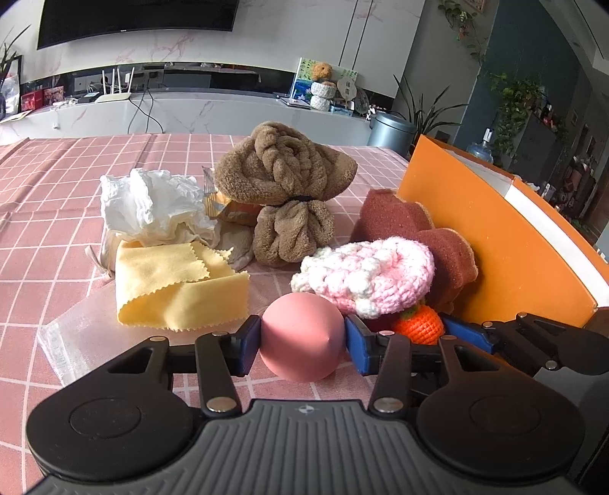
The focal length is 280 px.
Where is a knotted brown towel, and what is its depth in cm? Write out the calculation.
Pixel: (278, 169)
Edge pixels: (216, 166), (333, 223)
Span in pixels = sqrt((333 - 216)^2 + (223 - 166)^2) = 130 px
Physical span: about 10.2 cm
Depth = focal length * physical span / span in pixels = 280 * 10.2 / 130 = 22.0 cm
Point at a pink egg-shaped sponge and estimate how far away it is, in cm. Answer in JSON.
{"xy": [303, 327], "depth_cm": 12.8}
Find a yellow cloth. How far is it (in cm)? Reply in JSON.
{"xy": [176, 286], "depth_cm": 15.3}
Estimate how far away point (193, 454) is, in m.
0.045
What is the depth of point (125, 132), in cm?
115.8
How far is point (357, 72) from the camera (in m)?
1.554
